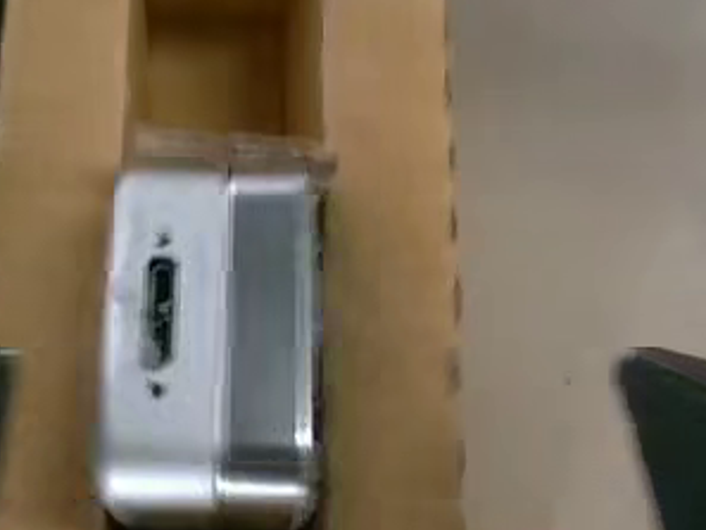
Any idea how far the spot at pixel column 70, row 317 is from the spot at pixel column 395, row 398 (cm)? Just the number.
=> 4.1
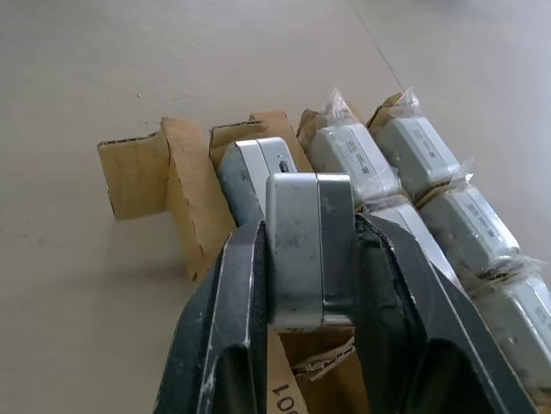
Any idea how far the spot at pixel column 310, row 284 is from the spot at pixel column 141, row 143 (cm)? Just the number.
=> 9.3
